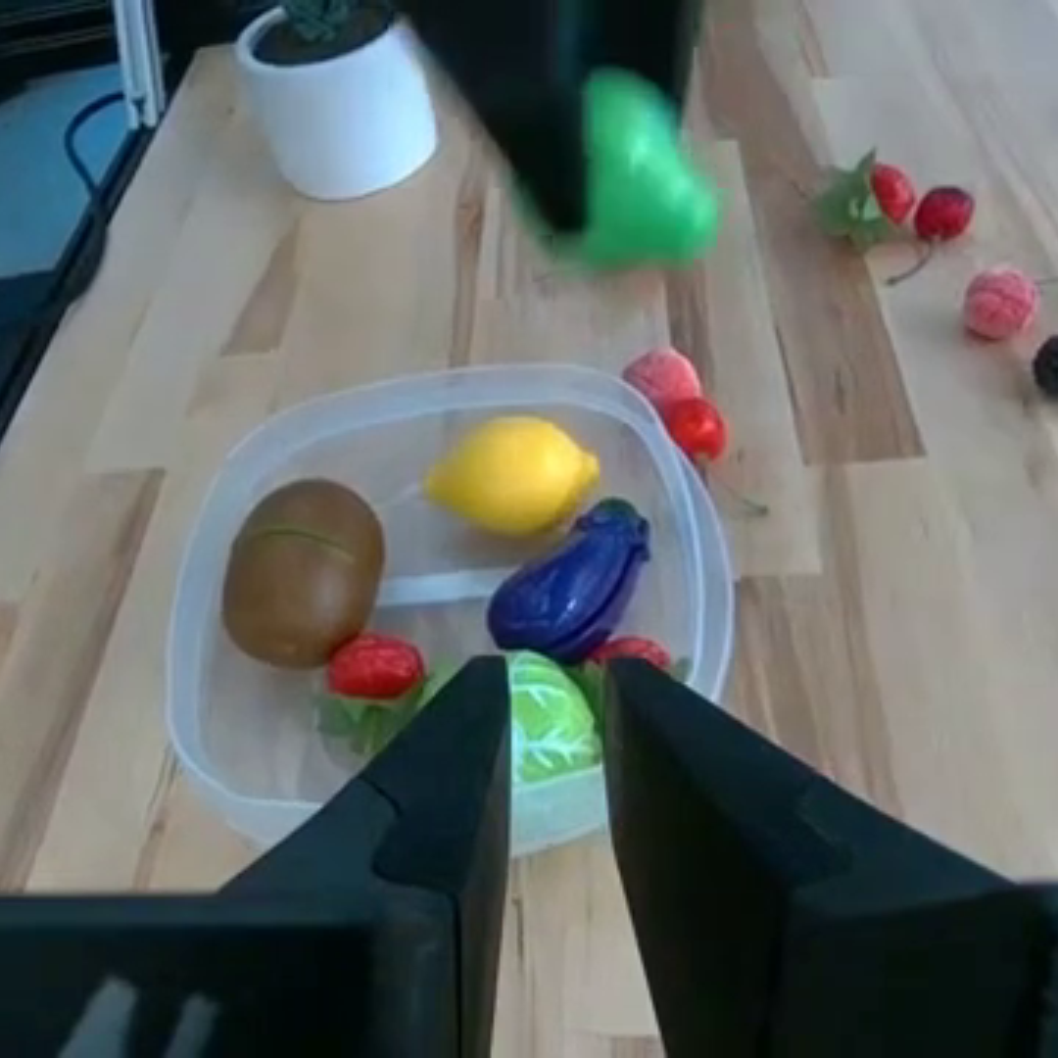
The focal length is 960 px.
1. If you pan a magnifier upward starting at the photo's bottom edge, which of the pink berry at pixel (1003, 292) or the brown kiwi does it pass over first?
the brown kiwi
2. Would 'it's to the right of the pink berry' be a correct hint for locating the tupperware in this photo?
no
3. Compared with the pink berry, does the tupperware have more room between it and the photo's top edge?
yes
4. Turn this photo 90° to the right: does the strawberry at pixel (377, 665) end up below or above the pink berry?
above
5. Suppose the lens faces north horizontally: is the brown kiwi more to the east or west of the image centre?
west
